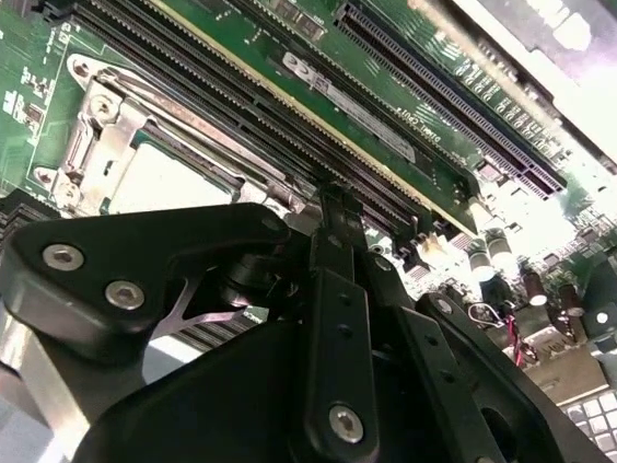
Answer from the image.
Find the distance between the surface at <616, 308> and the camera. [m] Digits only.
0.159

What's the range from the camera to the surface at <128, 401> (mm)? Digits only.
62

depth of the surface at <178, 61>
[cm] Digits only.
13.8

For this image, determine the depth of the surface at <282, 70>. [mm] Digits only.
113

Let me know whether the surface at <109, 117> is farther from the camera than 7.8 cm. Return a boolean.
True

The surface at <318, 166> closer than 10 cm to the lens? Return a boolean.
False

